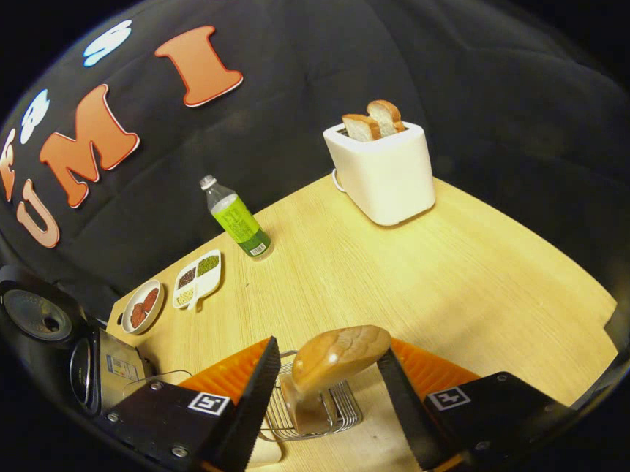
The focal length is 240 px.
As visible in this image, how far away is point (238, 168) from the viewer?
617 mm

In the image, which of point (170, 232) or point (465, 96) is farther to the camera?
point (170, 232)

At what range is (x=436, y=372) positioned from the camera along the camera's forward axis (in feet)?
0.275

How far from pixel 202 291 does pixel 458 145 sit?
0.860 metres

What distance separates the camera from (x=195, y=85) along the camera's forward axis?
0.429m

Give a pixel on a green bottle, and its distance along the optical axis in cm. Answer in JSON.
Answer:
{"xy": [237, 219], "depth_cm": 41.9}

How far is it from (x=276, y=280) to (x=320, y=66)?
0.641 meters

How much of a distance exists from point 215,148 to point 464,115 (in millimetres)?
730

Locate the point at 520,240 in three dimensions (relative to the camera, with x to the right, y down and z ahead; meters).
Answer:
(0.300, 0.007, 0.244)

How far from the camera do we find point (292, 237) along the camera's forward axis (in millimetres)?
496

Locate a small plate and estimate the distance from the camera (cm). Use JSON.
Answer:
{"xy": [140, 307], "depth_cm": 53.4}

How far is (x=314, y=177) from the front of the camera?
0.704 m

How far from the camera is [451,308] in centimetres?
23.3

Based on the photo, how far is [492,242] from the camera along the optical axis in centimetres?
27.0

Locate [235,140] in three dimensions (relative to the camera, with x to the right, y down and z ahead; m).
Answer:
(-0.220, -0.296, 0.566)

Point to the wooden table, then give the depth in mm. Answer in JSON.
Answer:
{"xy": [474, 276], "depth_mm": 249}

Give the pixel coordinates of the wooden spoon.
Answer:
[328, 367]

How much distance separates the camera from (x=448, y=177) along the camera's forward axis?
2.366 ft

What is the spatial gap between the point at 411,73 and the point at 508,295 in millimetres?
755

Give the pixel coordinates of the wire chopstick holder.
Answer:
(309, 411)

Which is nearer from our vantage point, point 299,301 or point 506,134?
point 299,301

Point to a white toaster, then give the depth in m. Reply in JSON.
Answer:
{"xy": [383, 170], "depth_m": 0.307}

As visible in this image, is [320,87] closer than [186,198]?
Yes
